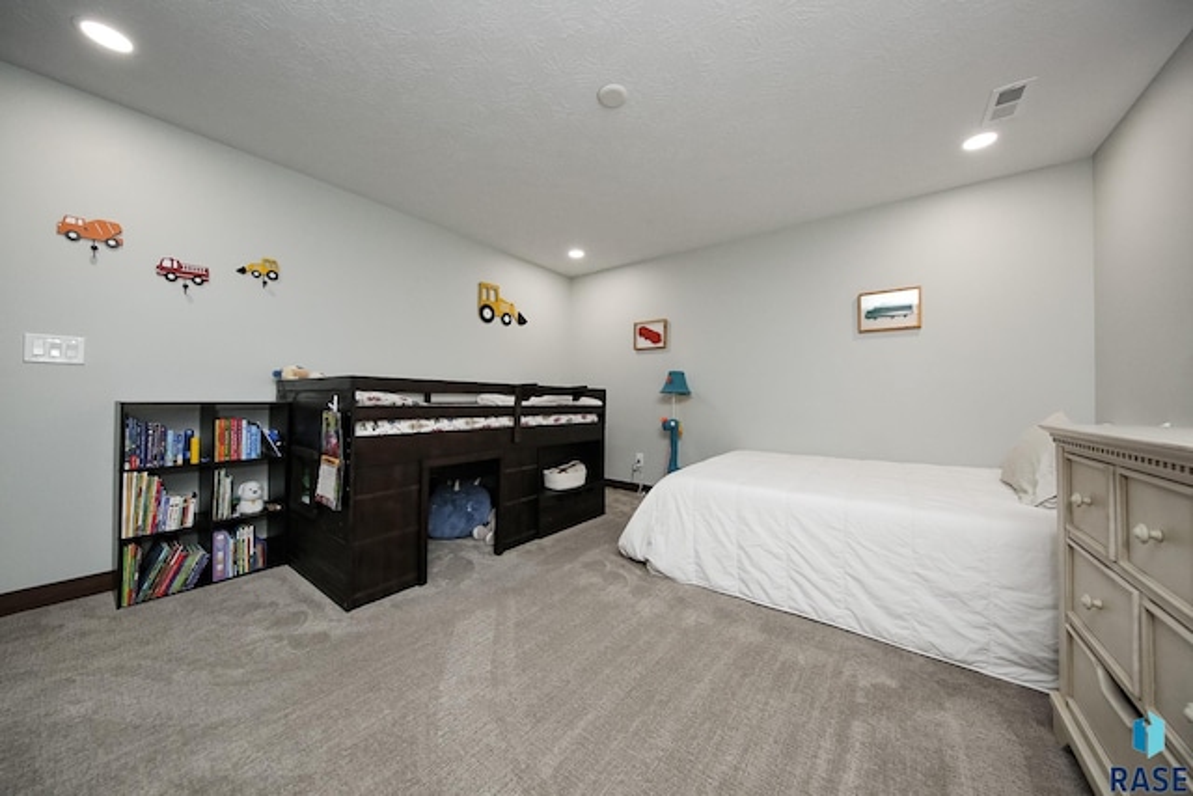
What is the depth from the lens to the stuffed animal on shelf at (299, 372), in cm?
246.7
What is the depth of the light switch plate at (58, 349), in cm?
190.8
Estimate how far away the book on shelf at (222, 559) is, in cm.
218.6
